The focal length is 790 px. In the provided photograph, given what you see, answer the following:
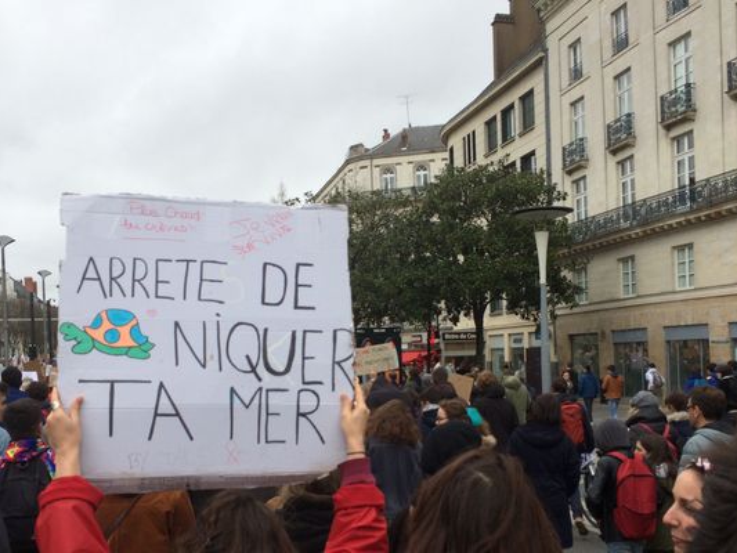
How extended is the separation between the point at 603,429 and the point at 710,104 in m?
24.5

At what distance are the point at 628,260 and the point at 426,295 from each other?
882 centimetres

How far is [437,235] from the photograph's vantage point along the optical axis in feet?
96.5

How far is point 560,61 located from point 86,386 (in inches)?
1474

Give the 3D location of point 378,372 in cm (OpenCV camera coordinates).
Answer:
(16, 159, 1310)

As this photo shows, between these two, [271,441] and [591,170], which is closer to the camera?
[271,441]

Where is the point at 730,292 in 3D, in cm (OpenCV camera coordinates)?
(1172, 51, 2557)

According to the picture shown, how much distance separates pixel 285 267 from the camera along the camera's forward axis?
2.68 metres

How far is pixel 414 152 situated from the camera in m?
79.6

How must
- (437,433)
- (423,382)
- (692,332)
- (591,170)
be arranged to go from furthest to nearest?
(591,170)
(692,332)
(423,382)
(437,433)

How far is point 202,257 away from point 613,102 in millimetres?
33047

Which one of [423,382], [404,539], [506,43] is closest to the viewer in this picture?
[404,539]

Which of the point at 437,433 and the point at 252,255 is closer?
the point at 252,255

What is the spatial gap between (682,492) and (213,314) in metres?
1.64

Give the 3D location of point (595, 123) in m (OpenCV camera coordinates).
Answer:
(9.85, -6.64, 34.32)

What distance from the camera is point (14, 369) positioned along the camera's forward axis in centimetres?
925

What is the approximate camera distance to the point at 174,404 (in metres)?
2.49

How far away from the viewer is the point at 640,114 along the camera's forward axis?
1224 inches

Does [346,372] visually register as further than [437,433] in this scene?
No

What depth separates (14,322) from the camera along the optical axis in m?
77.7

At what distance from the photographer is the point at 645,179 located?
31.0 m

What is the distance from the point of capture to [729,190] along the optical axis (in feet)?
85.2

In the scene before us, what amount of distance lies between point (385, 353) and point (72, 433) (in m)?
10.4
